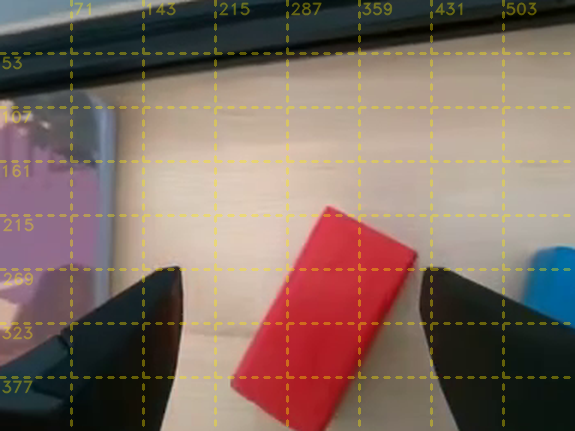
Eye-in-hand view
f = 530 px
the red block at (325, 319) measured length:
5.9 cm
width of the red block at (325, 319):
2.9 cm
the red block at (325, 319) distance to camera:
14.5 cm
